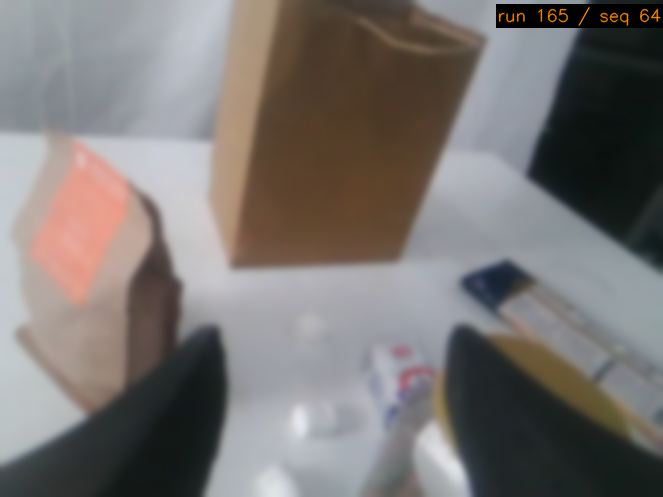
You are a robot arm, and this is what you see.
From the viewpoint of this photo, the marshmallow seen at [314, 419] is 0.39m away.
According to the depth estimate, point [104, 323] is 0.32m from the camera.
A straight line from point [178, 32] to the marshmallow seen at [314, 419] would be 0.62m long.
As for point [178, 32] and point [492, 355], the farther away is point [178, 32].
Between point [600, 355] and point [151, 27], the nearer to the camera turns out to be point [600, 355].
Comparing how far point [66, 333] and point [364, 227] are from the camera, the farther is point [364, 227].
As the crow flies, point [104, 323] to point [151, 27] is 0.58m.
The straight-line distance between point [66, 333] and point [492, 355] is 0.32m.
